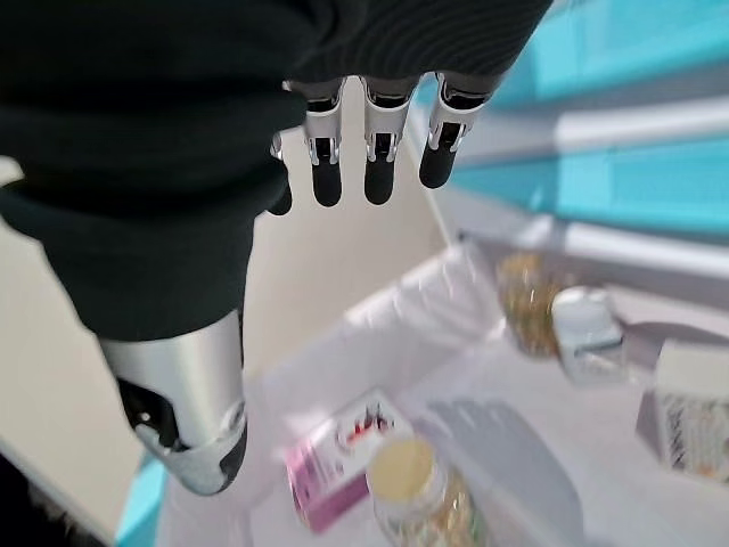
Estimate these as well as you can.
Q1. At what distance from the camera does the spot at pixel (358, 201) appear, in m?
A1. 0.567

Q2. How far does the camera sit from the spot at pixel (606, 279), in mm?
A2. 230

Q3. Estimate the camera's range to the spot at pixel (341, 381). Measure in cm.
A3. 32.4

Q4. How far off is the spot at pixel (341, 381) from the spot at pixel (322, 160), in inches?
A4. 9.0

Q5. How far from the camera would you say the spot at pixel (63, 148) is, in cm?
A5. 4.1

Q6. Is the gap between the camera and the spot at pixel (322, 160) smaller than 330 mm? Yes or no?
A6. Yes

